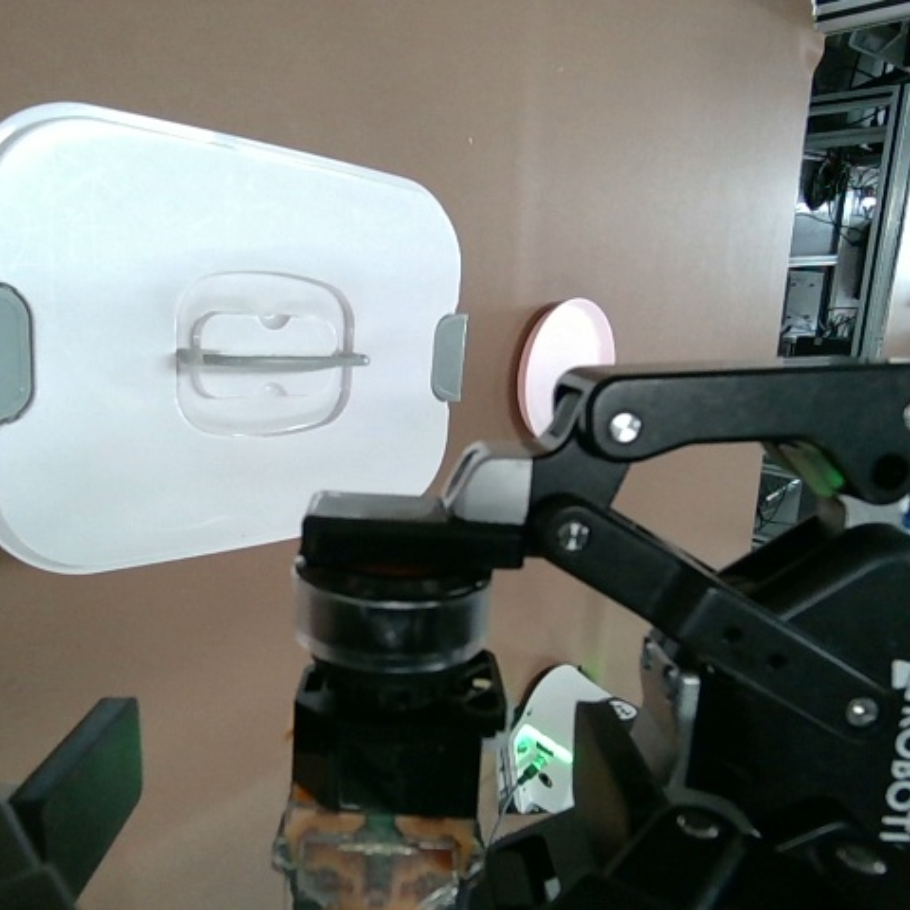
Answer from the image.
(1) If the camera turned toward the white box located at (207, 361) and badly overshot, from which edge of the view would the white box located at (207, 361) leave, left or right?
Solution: right
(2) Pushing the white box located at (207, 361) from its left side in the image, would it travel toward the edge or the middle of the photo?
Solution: the middle
